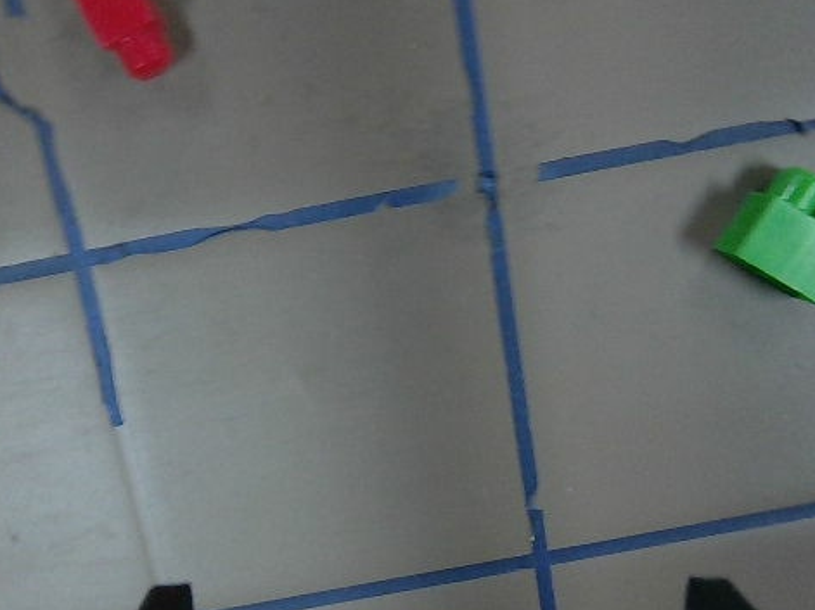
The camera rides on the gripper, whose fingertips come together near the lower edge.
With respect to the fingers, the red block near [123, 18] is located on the left.
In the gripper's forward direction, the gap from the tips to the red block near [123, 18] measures 266 millimetres.
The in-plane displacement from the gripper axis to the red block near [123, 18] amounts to 140 millimetres left and 177 millimetres up.
